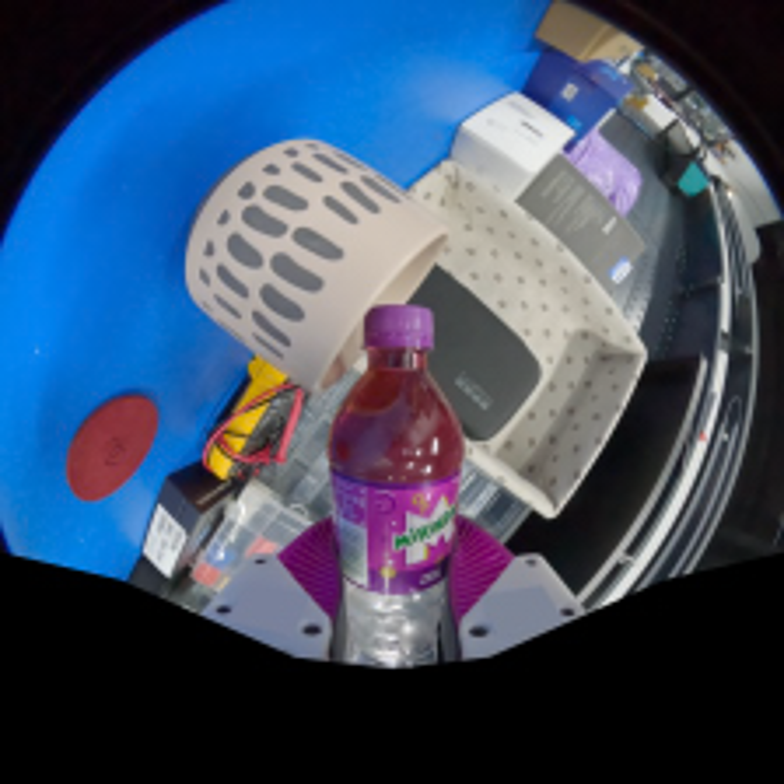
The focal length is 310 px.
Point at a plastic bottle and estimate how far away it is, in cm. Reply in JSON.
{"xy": [390, 456], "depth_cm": 9.7}
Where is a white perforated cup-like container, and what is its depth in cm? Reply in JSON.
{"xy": [309, 239], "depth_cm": 8.2}
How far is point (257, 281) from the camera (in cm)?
8.8
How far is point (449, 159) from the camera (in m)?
0.268
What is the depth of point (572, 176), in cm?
28.2
